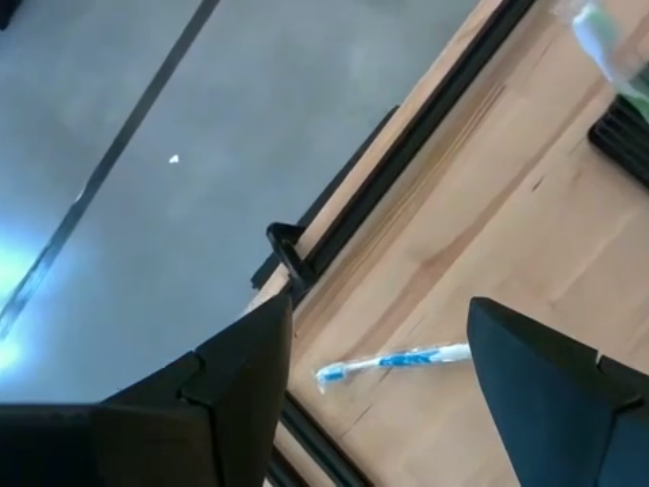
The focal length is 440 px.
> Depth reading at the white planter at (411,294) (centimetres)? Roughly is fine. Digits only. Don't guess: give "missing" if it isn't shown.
missing
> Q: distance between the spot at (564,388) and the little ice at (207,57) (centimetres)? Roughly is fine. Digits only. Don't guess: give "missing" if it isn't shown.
missing
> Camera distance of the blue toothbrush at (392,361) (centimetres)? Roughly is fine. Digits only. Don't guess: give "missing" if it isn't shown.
42
